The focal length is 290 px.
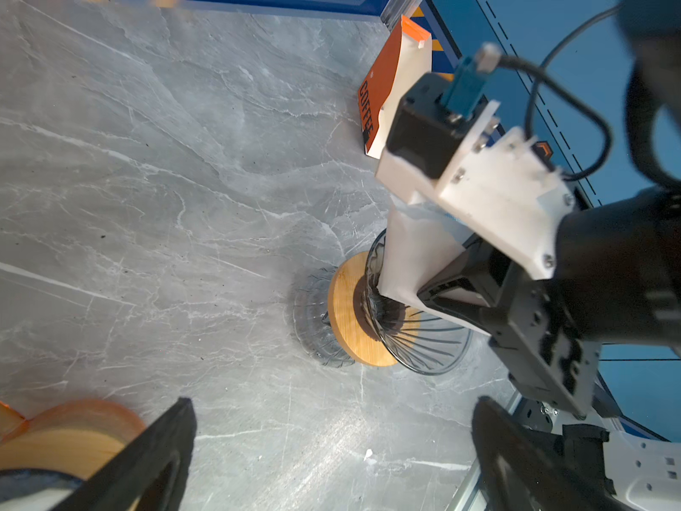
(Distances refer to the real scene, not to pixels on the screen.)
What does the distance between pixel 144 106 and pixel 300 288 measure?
0.26m

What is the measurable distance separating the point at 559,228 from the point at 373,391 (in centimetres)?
29.2

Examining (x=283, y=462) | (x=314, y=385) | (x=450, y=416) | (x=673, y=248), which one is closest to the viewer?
(x=673, y=248)

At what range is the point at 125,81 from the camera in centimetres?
31.3

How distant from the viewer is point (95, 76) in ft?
0.98

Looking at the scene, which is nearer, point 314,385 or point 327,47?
point 314,385

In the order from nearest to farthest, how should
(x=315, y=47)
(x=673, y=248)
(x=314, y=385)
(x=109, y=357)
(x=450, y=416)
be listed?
1. (x=673, y=248)
2. (x=109, y=357)
3. (x=314, y=385)
4. (x=450, y=416)
5. (x=315, y=47)

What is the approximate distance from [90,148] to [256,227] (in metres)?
0.17

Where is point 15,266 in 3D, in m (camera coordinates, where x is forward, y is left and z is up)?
(0.231, 0.267, -0.009)

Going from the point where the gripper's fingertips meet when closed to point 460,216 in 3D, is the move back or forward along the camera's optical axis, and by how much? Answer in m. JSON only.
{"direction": "forward", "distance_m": 0.037}

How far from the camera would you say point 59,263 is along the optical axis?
24.5 cm

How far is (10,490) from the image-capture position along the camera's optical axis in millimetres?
138

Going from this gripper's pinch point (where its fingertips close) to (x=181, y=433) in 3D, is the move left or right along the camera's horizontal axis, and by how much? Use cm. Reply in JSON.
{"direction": "left", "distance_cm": 4.4}

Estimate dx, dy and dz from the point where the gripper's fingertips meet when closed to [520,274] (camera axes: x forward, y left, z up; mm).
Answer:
(31, -81, 41)

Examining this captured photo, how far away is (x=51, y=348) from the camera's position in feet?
0.75

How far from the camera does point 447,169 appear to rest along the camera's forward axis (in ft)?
0.41

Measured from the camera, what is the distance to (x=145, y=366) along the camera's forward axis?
25.6 cm

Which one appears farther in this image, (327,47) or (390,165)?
(327,47)

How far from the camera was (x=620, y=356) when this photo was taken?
1.941 feet

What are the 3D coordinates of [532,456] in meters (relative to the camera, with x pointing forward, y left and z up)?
(0.072, -0.047, -0.046)

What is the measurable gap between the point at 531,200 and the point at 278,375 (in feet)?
0.91

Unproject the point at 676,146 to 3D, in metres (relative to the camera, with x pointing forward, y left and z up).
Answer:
(0.439, -0.508, 0.155)

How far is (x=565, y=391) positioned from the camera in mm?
126

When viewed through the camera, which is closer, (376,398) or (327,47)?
(376,398)

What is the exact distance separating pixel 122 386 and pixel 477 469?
45.2cm

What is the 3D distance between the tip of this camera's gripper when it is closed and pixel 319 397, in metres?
0.25

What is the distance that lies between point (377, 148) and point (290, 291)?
0.865 ft
